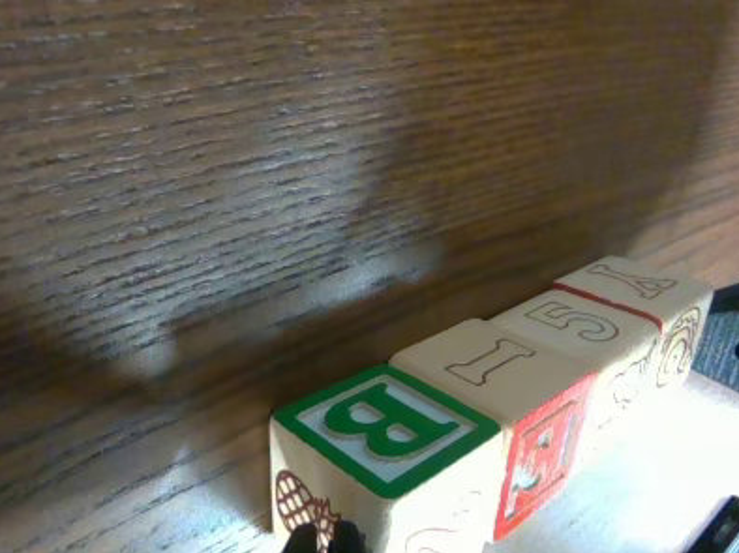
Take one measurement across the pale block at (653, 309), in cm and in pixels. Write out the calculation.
Real span ≈ 3.3 cm
Edge pixels: (602, 258), (694, 349)
Span in the image = √((694 − 602)² + (349 − 258)²) = 129 px
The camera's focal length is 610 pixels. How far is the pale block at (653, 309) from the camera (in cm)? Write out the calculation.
Depth = focal length × real span ÷ span in the image = 610 × 3.3 ÷ 129 = 15.6 cm
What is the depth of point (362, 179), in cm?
10.2
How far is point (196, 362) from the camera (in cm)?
9.3
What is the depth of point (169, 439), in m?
0.10
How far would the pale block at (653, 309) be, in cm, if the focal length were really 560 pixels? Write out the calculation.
Depth = focal length × real span ÷ span in the image = 560 × 3.3 ÷ 129 = 14.3 cm
